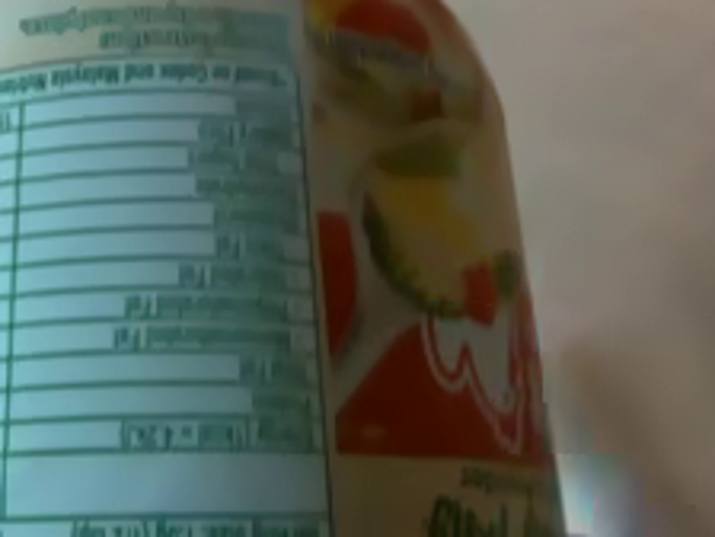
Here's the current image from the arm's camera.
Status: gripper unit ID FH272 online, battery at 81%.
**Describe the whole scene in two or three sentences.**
A blurry close-up shows a food package turned upside down, with a nutrition table printed in green on its left part. To the right of the table are colourful pictures of what look like cut fruit or vegetables, above a red area with a white outlined shape. The background is a plain, pale surface.

**How far is the printed nutrition label located at <170, 305> from where the picture was taken? I need it in cm.**
about 6.9 cm

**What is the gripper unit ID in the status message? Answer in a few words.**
FH272

**What's the z-distance of point <343, 39> from the camera? I need it in cm.**
about 7.9 cm

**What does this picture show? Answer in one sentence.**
It shows a blurry close-up of an upside-down food package with a green-printed nutrition table and colourful food artwork against a pale background.

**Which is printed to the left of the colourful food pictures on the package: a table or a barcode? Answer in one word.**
Table

